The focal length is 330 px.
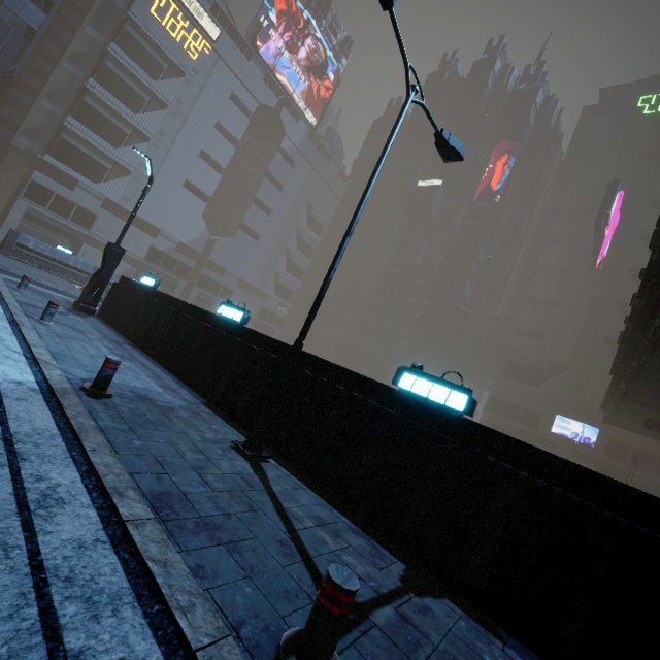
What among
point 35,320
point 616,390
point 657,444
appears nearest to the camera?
point 35,320

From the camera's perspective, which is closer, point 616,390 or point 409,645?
point 409,645

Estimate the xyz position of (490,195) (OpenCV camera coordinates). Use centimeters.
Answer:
(3374, -2832, 6944)

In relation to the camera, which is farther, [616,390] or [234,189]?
[234,189]

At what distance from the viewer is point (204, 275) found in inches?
2468

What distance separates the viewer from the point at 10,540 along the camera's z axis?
7.03 ft

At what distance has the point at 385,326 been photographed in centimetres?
6956

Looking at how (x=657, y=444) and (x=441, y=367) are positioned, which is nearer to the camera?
(x=657, y=444)

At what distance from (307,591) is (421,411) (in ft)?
9.58

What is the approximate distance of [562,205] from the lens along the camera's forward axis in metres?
60.4

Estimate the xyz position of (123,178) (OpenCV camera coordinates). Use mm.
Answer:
(-31015, -22662, 49500)

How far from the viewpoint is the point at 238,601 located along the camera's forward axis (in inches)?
96.7

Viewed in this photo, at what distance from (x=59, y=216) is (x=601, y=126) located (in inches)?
3622

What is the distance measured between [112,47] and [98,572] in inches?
2565

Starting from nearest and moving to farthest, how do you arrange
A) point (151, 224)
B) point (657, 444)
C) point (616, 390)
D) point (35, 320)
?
point (35, 320)
point (616, 390)
point (657, 444)
point (151, 224)

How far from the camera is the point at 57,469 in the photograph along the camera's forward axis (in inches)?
120

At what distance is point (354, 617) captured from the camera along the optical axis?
2822 mm

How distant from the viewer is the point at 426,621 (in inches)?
126

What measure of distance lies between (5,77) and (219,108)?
28497mm

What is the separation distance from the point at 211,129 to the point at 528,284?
63.4 meters

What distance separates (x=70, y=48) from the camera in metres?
44.2

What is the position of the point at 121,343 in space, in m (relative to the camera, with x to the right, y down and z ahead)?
(-6.51, 0.43, 10.29)

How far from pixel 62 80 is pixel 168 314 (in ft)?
185
